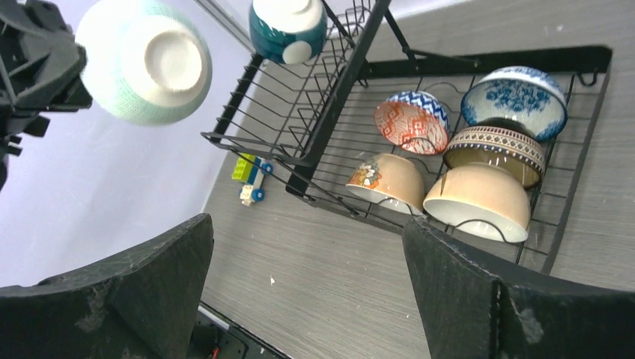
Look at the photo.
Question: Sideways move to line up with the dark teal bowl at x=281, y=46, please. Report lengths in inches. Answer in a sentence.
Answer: With respect to the gripper tips, the lateral displacement of the dark teal bowl at x=281, y=46 is 1.5 inches left.

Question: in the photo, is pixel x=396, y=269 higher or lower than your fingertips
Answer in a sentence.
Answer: Pixel x=396, y=269 is lower in the photo.

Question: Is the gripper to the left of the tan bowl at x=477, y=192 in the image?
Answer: Yep.

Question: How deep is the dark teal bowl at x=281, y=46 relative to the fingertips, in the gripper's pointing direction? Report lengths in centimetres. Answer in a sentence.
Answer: The forward offset of the dark teal bowl at x=281, y=46 from the gripper's fingertips along the gripper's pointing direction is 33.0 centimetres.

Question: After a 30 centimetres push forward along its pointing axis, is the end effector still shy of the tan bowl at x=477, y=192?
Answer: Nope.

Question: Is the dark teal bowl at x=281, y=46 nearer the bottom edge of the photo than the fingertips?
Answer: Nope.

